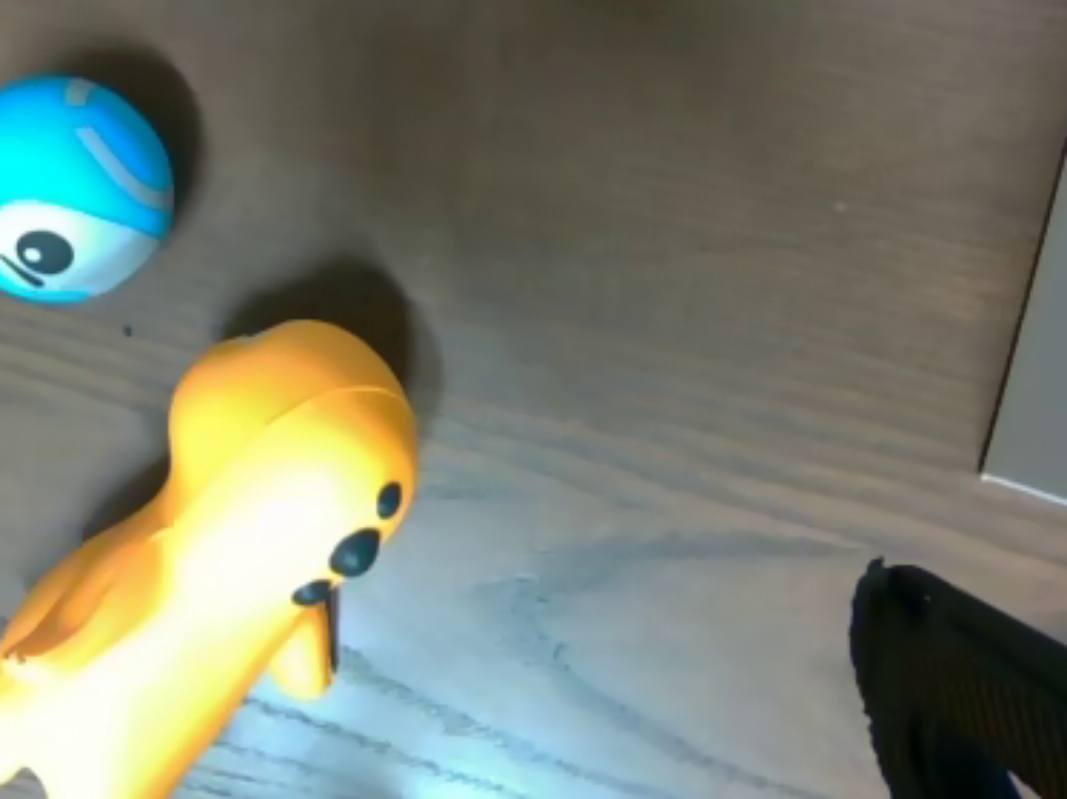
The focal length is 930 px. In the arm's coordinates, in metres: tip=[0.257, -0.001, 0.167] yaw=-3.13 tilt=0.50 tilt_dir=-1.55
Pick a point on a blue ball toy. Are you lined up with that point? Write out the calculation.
Blue ball toy: pixel (55, 172)
Where the gripper would land: (408, 449)
Gap right in the image: about -0.084 m
Gap up in the image: about 0.066 m
Image right, in the arm's axes = (cos(yaw), sin(yaw)) = (cos(-3.13), sin(-3.13)) = (-1.000, -0.012)
Image up, in the arm's axes = (-sin(yaw), cos(yaw)) = (0.012, -1.000)
Move = gap right * image right + gap up * image up = -0.084 * (-1.000, -0.012) + 0.066 * (0.012, -1.000) = (0.085, -0.065) m
Target = tip + move = (0.257, -0.001) + (0.085, -0.065) = (0.342, -0.066) m
Distance to move = sqrt(0.085^2 + (-0.065)^2) = 0.107 m
Lined up (within 0.02 m)? 0.107 >= 0.02, so no
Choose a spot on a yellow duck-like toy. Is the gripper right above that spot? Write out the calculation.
Yellow duck-like toy: pixel (178, 612)
Where the gripper would land: (408, 449)
Gap right in the image: about -0.051 m
Gap up in the image: about -0.035 m
Image right, in the arm's axes = (cos(yaw), sin(yaw)) = (cos(-3.13), sin(-3.13)) = (-1.000, -0.012)
Image up, in the arm's axes = (-sin(yaw), cos(yaw)) = (0.012, -1.000)
Move = gap right * image right + gap up * image up = -0.051 * (-1.000, -0.012) + (-0.035) * (0.012, -1.000) = (0.051, 0.036) m
Target = tip + move = (0.257, -0.001) + (0.051, 0.036) = (0.308, 0.035) m
Distance to move = sqrt(0.051^2 + 0.036^2) = 0.062 m
Lined up (within 0.02 m)? 0.062 >= 0.02, so no
